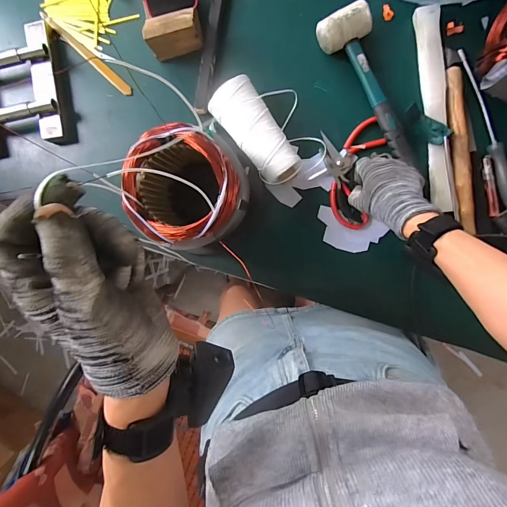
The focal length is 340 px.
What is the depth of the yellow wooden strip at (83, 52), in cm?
58.3
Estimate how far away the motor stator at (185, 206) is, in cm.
47.0
